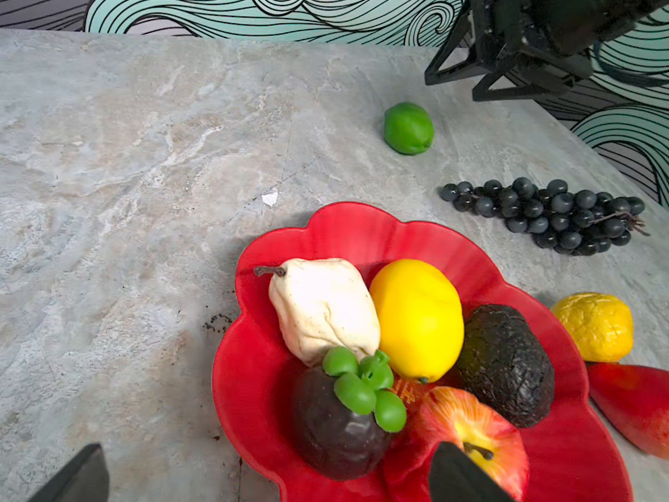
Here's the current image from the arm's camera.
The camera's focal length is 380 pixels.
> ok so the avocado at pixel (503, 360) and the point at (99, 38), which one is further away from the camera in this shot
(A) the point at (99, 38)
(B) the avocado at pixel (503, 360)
A
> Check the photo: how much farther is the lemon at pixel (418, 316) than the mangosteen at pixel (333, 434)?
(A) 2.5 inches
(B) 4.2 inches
A
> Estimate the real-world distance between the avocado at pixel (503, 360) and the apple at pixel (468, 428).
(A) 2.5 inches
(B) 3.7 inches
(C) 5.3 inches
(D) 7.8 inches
A
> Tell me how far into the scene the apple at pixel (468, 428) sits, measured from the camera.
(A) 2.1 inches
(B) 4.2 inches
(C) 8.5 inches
C
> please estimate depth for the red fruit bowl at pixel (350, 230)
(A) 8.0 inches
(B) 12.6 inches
B
